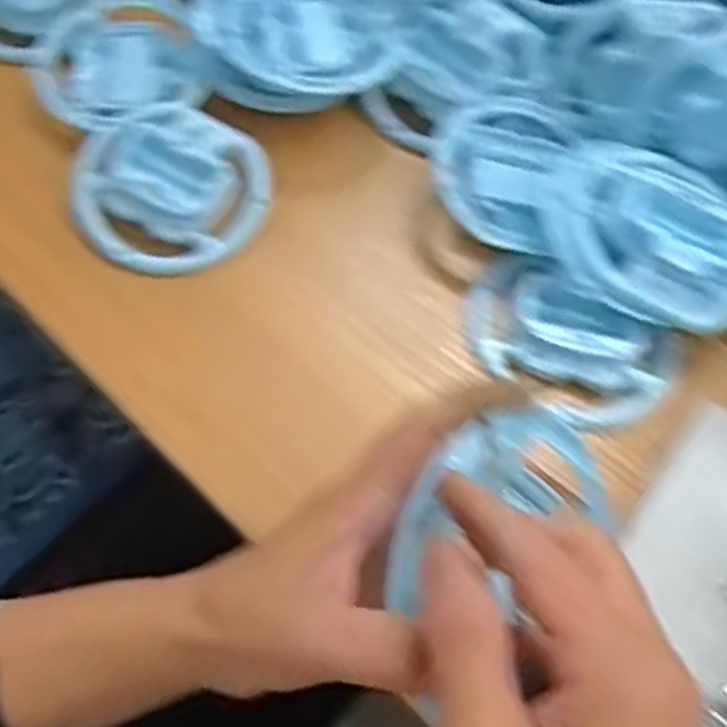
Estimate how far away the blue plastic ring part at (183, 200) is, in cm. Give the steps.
Edge pixels: (69, 191), (273, 191)
Actual size ~ 11.4 cm
Size in pixels = 273 - 69 = 204 px
Focal length ~ 850 px
Distance from the camera = focal length * actual size / size in pixels = 850 * 11.4 / 204 = 47.5 cm
